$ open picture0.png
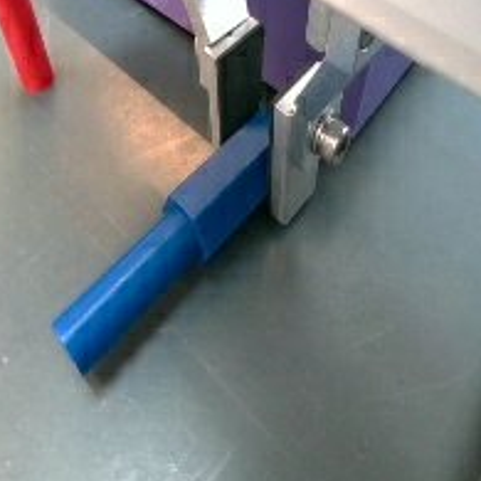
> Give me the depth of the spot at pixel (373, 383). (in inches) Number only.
4.7
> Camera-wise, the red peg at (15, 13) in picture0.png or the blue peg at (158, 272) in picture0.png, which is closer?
blue peg
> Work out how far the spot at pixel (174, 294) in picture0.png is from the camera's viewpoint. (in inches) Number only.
5.2
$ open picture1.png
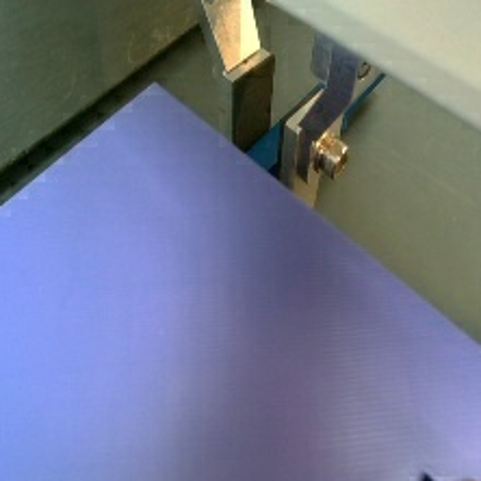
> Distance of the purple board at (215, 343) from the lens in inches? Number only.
2.6
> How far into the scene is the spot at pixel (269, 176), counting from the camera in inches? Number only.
3.4
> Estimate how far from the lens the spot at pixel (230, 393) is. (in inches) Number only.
2.4
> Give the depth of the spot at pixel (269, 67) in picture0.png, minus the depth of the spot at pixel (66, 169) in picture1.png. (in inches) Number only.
3.3
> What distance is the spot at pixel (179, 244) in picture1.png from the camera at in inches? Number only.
3.1
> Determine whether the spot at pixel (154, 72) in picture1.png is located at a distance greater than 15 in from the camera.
nope
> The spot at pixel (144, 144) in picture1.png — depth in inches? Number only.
3.7
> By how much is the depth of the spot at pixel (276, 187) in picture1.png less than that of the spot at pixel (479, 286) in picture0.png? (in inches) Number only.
2.0
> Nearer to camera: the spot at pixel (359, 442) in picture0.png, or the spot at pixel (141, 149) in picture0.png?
spot at pixel (359, 442) in picture0.png
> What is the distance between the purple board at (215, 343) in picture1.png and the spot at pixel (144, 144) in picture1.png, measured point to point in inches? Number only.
1.9
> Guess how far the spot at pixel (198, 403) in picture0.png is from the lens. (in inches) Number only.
4.5
